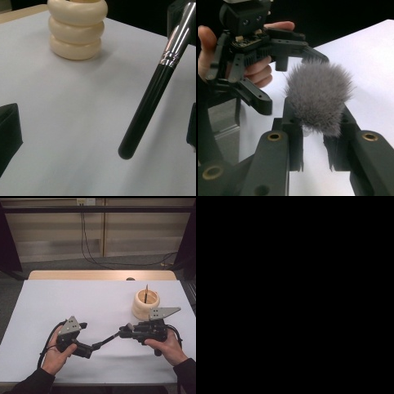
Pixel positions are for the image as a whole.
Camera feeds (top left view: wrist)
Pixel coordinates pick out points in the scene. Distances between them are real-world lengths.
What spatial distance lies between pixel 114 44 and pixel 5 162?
376mm

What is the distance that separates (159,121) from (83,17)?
192 millimetres

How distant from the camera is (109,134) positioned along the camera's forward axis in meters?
0.220

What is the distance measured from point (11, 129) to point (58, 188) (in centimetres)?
11.2

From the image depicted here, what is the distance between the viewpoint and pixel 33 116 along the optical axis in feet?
0.720

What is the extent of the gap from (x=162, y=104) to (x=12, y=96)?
0.724ft

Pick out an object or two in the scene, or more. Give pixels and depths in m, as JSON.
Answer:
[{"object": "brush", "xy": [157, 86], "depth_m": 0.132}]

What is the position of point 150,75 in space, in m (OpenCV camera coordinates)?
(0.096, -0.041, 0.334)

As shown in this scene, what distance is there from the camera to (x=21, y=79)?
10.50 inches

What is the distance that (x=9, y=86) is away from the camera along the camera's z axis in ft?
0.827

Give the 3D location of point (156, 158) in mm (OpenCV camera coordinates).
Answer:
(66, 69, 206)

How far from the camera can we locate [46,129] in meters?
0.209

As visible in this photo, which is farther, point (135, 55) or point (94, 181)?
point (135, 55)

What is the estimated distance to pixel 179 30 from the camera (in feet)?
0.430

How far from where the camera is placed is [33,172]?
169 mm

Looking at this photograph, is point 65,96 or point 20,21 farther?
point 20,21

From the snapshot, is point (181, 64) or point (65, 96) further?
point (181, 64)

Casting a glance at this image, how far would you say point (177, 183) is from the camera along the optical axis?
0.189 m
